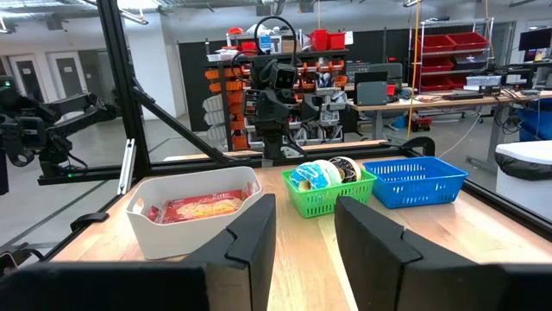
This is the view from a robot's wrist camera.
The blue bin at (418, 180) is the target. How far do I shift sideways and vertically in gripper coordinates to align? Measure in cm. right by 22.8cm, down by 14.7cm
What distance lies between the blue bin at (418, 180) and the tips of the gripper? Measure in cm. 42.9cm
